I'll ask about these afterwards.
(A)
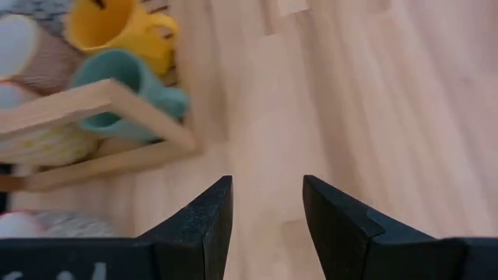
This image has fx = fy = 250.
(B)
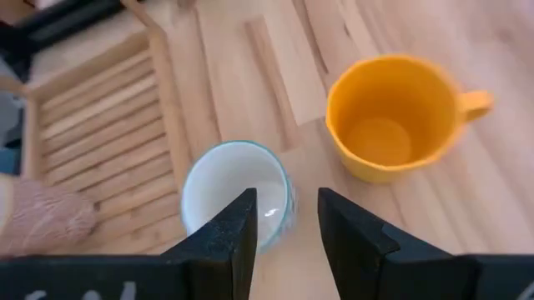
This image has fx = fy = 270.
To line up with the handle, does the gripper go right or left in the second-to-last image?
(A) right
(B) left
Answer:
(B) left
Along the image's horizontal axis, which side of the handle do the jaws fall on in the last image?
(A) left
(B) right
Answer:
(A) left
